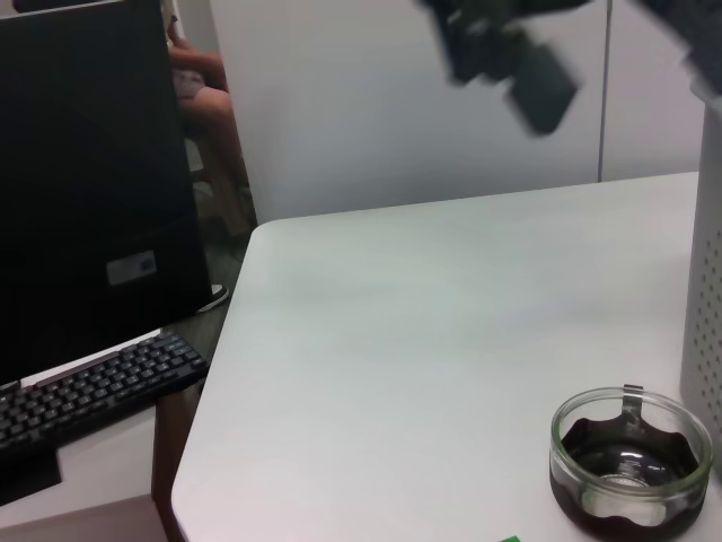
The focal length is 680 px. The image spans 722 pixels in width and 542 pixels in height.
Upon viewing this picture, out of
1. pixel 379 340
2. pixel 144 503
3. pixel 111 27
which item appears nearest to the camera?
pixel 379 340

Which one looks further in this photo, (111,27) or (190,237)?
(190,237)

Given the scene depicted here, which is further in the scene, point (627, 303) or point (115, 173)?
point (115, 173)

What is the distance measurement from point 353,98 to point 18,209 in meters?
0.340

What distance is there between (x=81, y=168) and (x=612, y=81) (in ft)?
1.733

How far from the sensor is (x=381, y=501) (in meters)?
0.376

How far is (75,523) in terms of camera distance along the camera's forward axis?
2.231ft

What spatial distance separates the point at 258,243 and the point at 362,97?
0.189 m

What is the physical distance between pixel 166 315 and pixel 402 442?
44.2cm

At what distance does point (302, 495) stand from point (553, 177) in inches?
19.62

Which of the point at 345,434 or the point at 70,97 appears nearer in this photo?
the point at 345,434

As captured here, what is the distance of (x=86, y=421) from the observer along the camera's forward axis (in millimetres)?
760

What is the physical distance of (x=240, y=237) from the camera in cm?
235.6

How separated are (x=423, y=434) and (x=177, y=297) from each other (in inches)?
17.19

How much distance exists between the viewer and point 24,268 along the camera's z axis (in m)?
0.658

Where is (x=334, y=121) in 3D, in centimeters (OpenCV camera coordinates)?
(-3.5, -16.4, 73.2)

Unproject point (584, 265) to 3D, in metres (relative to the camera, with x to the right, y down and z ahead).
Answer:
(0.180, -0.007, 0.567)

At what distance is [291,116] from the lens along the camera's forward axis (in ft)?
2.399

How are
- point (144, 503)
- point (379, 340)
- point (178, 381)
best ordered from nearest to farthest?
point (379, 340), point (144, 503), point (178, 381)

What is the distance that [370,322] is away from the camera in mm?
533

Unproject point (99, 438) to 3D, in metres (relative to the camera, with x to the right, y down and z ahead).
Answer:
(-0.296, 0.181, 0.764)

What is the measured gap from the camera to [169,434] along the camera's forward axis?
77.1 centimetres

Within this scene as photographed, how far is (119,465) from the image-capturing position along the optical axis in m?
0.723
